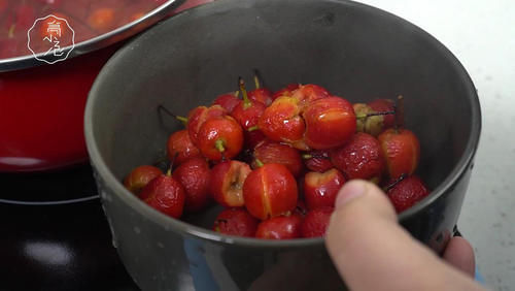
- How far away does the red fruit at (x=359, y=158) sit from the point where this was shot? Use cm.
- 34.3 cm, roughly.
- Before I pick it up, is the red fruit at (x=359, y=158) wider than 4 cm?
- no
